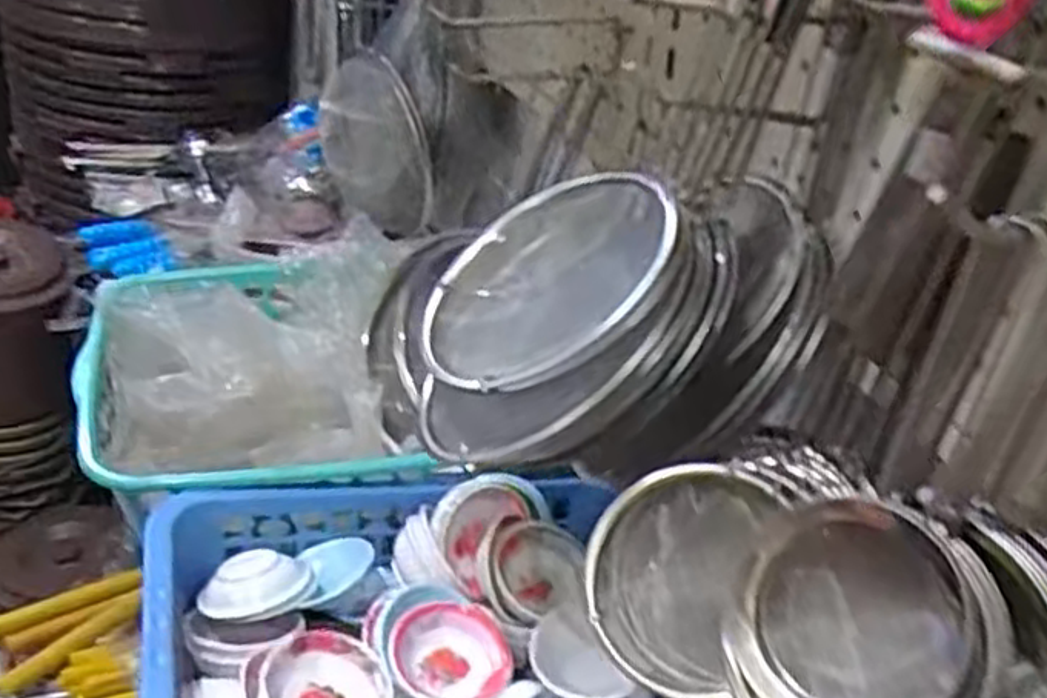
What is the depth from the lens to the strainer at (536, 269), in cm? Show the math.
Edge pixels: (428, 370), (673, 197)
Physical size across the view ≈ 17.5 cm
Size in the image = sqrt((673 - 428)^2 + (370 - 197)^2) = 300 px
Focal length ≈ 990 px
Distance = focal length * physical size / size in the image = 990 * 17.5 / 300 = 57.8 cm
